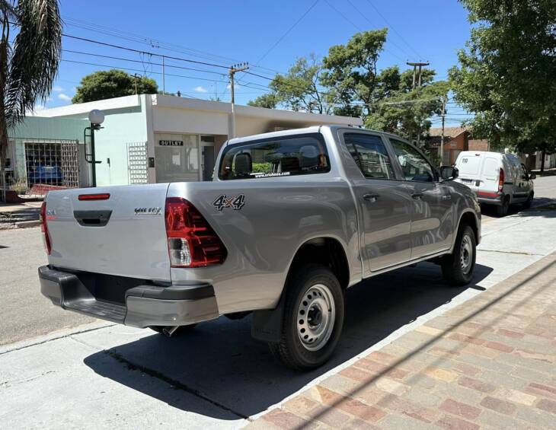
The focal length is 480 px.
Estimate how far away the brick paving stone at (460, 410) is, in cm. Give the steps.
Endpoints: (441, 404), (479, 414)
Real size ≈ 25.5 cm
Size in pixels = √((479 - 441)² + (414 - 404)²) = 39 px
Distance = focal length × real size / size in pixels = 480 × 25.5 / 39 = 313.8 cm
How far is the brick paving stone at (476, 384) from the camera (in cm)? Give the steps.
Endpoints: (459, 380), (493, 389)
Real size ≈ 26.0 cm
Size in pixels = √((493 - 459)² + (389 - 380)²) = 35 px
Distance = focal length × real size / size in pixels = 480 × 26.0 / 35 = 356.6 cm
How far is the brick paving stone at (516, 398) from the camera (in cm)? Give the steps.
Endpoints: (496, 390), (535, 403)
Real size ≈ 27.7 cm
Size in pixels = √((535 - 496)² + (403 - 390)²) = 41 px
Distance = focal length × real size / size in pixels = 480 × 27.7 / 41 = 324.3 cm
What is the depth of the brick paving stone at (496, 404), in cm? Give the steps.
Endpoints: (482, 401), (514, 409)
Real size ≈ 22.5 cm
Size in pixels = √((514 - 482)² + (409 - 401)²) = 33 px
Distance = focal length × real size / size in pixels = 480 × 22.5 / 33 = 327.3 cm
